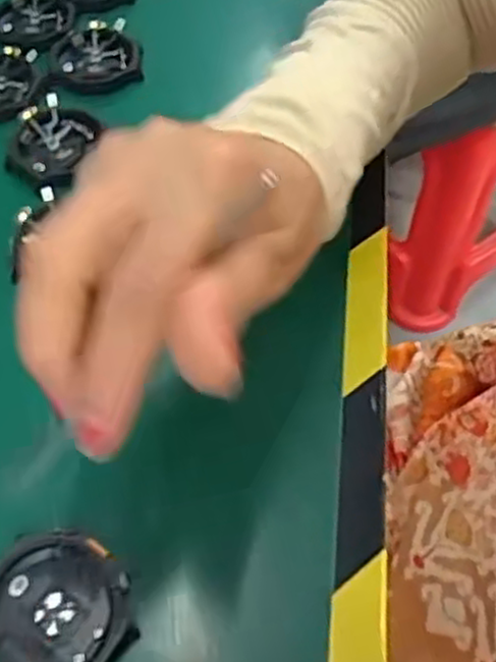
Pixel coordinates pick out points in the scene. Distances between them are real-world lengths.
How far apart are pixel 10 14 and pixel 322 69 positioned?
0.237 meters

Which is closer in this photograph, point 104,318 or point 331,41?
point 104,318

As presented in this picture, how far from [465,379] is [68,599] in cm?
28.0

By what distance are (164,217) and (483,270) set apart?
41.65 inches

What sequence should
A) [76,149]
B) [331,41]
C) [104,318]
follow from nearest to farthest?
1. [104,318]
2. [331,41]
3. [76,149]

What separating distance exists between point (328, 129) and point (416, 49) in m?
0.088

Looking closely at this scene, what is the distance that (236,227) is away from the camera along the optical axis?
0.633 ft

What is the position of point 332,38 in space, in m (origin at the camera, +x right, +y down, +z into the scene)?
(0.035, -0.121, 0.294)

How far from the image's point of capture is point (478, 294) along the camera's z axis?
1.259 metres

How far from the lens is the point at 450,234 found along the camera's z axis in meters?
1.082

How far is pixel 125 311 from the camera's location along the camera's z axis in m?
0.183

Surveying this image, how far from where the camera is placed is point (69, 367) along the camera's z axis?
7.44 inches

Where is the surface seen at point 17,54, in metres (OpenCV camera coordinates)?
(-0.131, -0.157, 0.397)

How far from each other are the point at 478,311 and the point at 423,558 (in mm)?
925

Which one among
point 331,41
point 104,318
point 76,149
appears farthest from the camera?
point 76,149

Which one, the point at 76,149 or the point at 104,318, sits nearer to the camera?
the point at 104,318

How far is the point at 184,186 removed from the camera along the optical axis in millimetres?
189

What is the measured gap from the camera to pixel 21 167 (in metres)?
0.363

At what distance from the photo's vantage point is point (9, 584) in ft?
0.884

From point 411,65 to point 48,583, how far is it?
0.247 m

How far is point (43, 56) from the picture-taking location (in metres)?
0.403

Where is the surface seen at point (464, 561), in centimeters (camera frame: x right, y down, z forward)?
(10.5, 11.0, 38.8)
